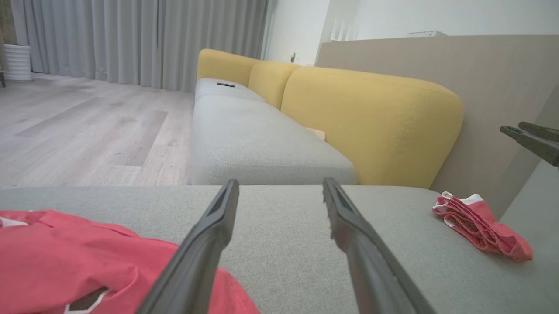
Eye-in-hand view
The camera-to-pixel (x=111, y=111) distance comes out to 1813 millimetres.
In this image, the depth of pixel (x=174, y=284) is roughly 55 millimetres.
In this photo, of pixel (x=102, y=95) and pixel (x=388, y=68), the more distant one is pixel (x=102, y=95).
